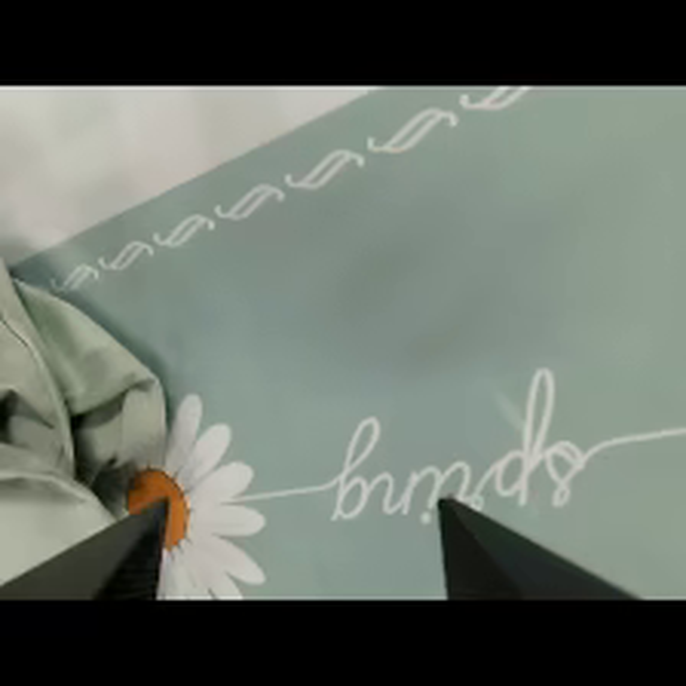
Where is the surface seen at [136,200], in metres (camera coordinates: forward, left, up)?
(0.316, 0.073, 0.081)

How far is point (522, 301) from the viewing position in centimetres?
23.2

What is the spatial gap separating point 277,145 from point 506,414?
0.445 ft

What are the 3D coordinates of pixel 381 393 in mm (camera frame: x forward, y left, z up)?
(264, -31, -5)

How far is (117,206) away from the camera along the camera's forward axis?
0.323 metres

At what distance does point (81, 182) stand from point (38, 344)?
0.084 m

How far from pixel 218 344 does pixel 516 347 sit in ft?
0.415

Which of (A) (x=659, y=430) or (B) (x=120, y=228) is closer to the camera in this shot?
(A) (x=659, y=430)

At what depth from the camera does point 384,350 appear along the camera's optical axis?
10.28 inches

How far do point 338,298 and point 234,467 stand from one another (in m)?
0.090

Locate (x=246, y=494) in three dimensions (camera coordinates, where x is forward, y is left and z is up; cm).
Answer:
(30.4, 2.2, -4.9)

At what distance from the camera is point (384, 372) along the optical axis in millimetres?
262

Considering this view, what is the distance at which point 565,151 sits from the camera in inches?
8.64

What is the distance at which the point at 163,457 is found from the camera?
32.7 centimetres

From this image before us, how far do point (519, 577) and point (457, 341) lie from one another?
0.377 ft

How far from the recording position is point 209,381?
30.7 cm

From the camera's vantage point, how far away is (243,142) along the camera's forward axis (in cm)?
28.3

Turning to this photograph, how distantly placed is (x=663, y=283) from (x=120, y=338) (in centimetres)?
22.9

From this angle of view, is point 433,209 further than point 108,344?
No

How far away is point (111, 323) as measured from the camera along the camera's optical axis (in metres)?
0.335
